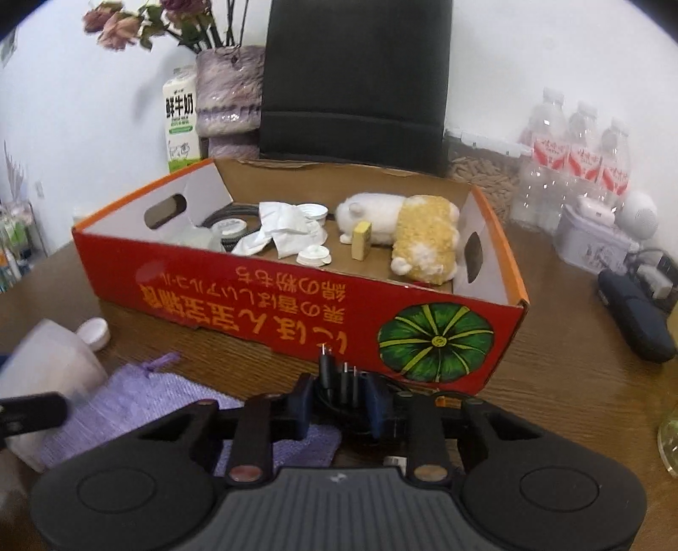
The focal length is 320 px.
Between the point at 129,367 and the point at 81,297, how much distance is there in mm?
142

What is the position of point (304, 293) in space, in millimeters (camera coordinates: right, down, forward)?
(-17, -6, 153)

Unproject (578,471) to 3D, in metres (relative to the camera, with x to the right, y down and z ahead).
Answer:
(0.051, 0.035, 0.045)

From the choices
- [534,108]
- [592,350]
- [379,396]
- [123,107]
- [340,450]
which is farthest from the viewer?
[123,107]

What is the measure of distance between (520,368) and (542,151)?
320 mm

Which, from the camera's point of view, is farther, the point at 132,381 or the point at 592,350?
the point at 592,350

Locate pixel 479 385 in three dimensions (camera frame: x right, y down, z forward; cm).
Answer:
(7.9, 4.5, 16.3)

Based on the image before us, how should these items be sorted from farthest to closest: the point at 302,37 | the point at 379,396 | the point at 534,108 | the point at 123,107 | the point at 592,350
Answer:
the point at 123,107
the point at 534,108
the point at 302,37
the point at 592,350
the point at 379,396

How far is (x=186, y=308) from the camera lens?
0.621 ft

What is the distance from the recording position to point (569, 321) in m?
0.234

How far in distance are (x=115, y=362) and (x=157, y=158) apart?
644 mm

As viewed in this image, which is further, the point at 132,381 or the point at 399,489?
the point at 132,381

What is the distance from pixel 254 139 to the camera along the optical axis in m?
0.428

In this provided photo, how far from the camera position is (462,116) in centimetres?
38.4

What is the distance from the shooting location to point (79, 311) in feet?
0.698

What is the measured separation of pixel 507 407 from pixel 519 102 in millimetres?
430

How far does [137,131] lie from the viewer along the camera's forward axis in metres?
0.573

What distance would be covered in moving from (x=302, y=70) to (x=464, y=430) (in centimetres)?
42.8

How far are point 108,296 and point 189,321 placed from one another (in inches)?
3.88

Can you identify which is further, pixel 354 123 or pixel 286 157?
pixel 286 157

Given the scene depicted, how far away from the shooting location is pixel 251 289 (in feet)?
0.529

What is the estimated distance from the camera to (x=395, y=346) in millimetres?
160

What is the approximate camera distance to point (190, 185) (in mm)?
317
